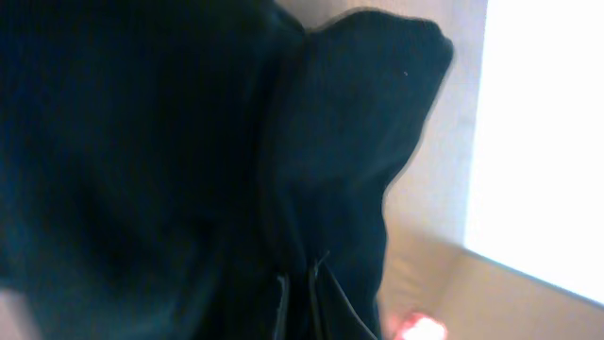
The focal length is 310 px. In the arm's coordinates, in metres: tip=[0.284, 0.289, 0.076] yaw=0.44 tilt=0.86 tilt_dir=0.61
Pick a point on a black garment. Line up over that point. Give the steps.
Black garment: at (210, 130)
Going straight down, the gripper lands at: (191, 219)
Gap right in the picture ≈ 0.015 m
Gap up in the picture ≈ 0.037 m
Picture right, in the arm's axes = (cos(yaw), sin(yaw)) = (cos(0.44), sin(0.44)) = (0.905, 0.426)
Picture up, in the arm's axes = (-sin(yaw), cos(yaw)) = (-0.426, 0.905)
Move = gap right × picture right + gap up × picture up = 0.015 × (0.905, 0.426) + 0.037 × (-0.426, 0.905) = (-0.002, 0.040) m
Target = tip + move = (0.284, 0.289) + (-0.002, 0.040) = (0.282, 0.329) m
Distance to move = √((-0.002)² + 0.040²) = 0.040 m
Lined up before moving (within 0.02 m)? 0.040 ≥ 0.02, so no
